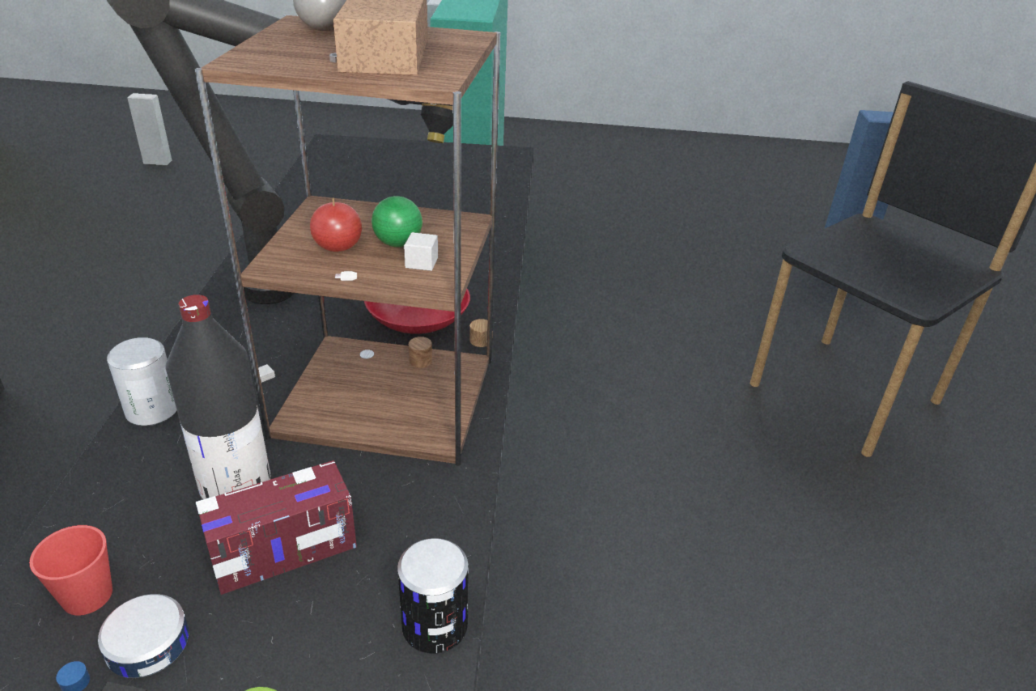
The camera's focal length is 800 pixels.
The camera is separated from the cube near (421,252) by 100.5cm.
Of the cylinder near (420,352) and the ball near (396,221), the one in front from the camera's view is the ball.
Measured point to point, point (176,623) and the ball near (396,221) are 53.1cm apart.
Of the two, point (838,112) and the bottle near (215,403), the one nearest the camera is the bottle near (215,403).
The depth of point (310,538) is 94.3cm.
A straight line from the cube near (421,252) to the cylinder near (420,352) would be 28.1cm long.
